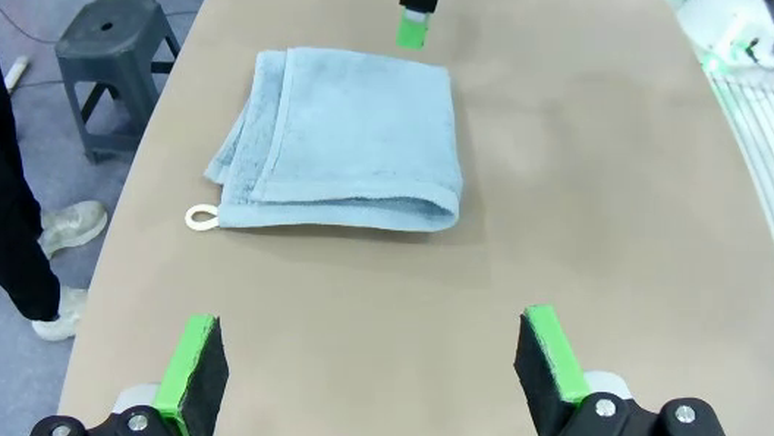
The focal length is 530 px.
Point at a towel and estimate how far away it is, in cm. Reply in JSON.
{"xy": [340, 138], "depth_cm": 45.5}
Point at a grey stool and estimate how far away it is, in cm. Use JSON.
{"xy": [110, 44], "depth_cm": 122.6}
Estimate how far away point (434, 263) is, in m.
0.389
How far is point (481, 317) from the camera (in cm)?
36.5
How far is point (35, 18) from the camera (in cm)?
198.9
